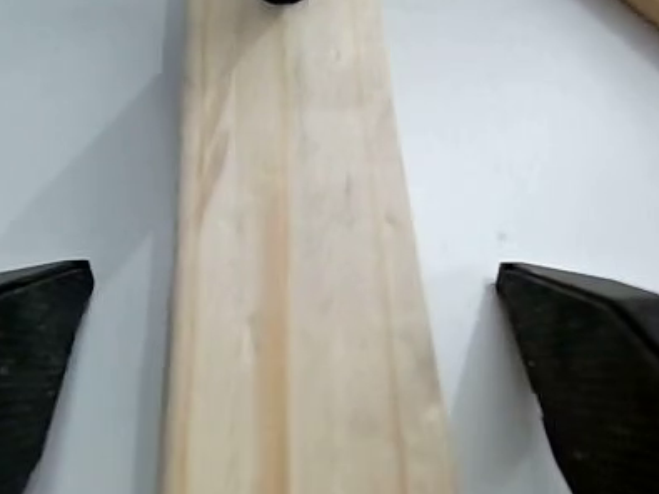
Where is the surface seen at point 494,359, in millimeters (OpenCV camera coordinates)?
(29, 20, 92)

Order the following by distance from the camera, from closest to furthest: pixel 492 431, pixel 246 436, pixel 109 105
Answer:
pixel 246 436, pixel 492 431, pixel 109 105

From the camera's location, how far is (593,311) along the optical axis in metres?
0.071

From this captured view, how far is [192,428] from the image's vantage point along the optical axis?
0.065m

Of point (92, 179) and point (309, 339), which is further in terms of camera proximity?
point (92, 179)

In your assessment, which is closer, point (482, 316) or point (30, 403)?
point (30, 403)

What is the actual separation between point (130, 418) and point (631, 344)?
0.240ft

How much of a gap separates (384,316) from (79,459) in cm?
5.4

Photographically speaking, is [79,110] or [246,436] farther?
[79,110]

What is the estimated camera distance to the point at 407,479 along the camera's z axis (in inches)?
2.53

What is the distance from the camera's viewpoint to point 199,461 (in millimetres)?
63

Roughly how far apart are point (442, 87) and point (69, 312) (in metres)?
0.090

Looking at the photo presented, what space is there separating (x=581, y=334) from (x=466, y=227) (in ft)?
0.110

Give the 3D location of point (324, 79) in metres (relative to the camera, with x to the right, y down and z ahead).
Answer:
(-0.001, -0.029, 0.086)

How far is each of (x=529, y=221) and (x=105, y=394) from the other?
85 mm

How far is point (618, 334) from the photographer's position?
0.067 metres

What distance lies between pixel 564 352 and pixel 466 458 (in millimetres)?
24

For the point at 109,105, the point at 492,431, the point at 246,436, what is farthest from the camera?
the point at 109,105

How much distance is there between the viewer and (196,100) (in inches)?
3.29

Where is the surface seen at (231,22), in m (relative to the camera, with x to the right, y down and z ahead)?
(-0.018, -0.040, 0.088)

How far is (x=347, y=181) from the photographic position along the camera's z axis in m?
0.079

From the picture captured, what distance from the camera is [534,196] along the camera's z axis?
106 millimetres

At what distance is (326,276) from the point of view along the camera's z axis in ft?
0.238
